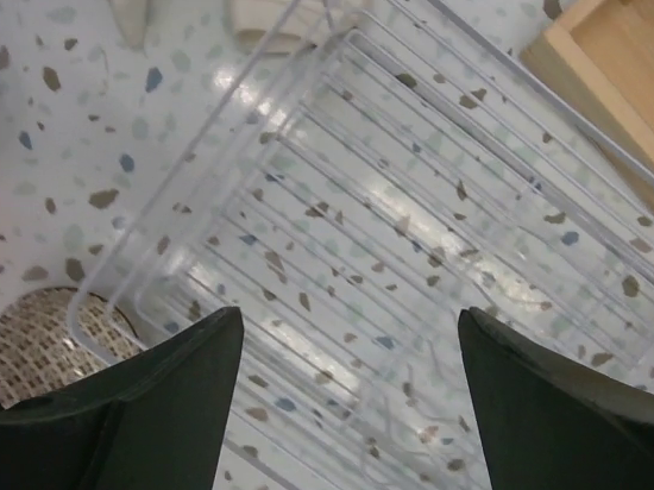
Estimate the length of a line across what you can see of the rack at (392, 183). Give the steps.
Physical span: about 41.8 cm
Edge pixels: (274, 479), (572, 111)
Span in the image = sqrt((572 - 274)^2 + (479 - 111)^2) = 474 px
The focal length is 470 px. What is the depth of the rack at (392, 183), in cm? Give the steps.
Distance from the camera = focal length * physical span / span in the image = 470 * 41.8 / 474 = 41.4 cm
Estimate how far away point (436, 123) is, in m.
0.40
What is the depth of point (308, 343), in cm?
41.3
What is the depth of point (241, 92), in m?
0.40
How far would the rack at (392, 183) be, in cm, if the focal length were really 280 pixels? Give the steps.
Distance from the camera = focal length * physical span / span in the image = 280 * 41.8 / 474 = 24.7 cm
